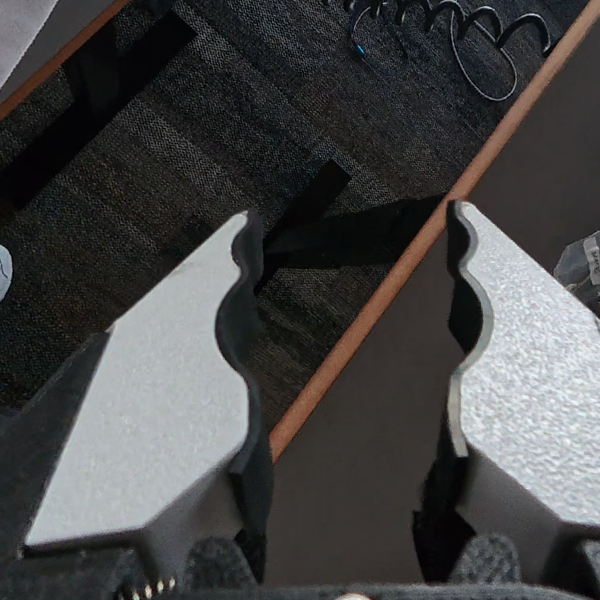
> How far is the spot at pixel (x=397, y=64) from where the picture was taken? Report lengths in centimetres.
139.9
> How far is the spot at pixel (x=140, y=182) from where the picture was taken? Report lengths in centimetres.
124.9
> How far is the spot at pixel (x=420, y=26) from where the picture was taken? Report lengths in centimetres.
141.1
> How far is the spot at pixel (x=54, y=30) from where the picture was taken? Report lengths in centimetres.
55.0
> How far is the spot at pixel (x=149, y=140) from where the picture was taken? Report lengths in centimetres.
124.8
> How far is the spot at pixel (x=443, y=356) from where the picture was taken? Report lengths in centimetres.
29.7
